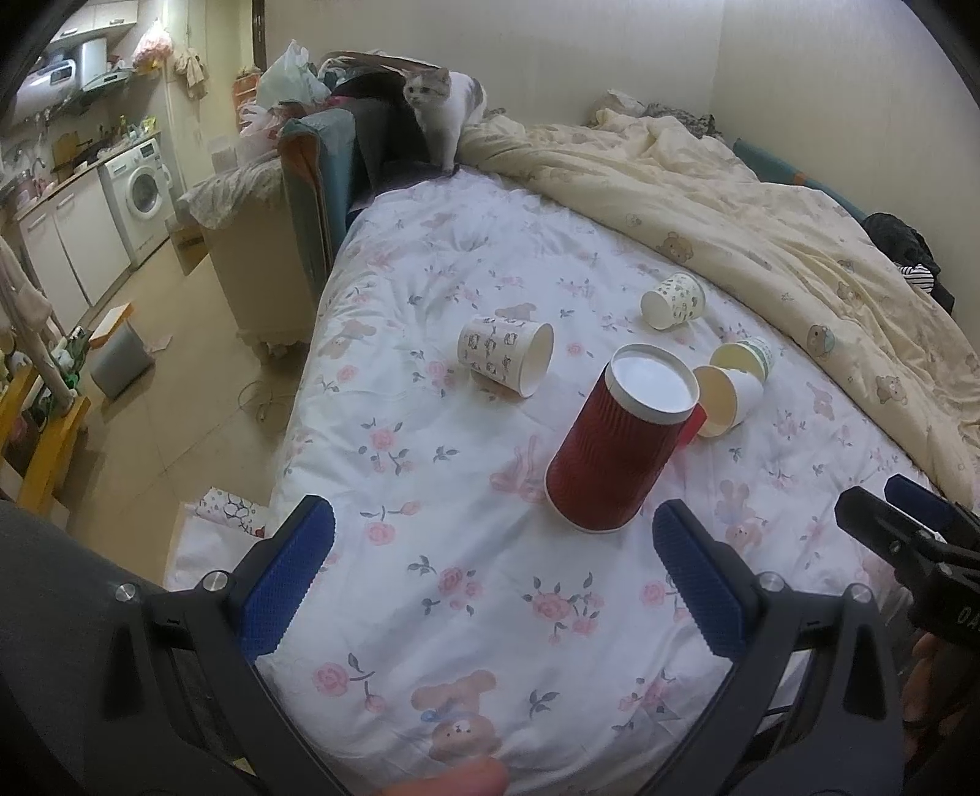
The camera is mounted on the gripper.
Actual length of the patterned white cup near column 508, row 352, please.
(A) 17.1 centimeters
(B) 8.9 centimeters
B
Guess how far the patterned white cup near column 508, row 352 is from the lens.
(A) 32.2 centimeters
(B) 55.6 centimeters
A
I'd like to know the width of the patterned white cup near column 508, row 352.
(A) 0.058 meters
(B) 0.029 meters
A
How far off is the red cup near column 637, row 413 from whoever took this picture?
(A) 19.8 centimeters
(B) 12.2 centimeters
A
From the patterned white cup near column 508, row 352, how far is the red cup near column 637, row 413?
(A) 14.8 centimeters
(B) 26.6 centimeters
A
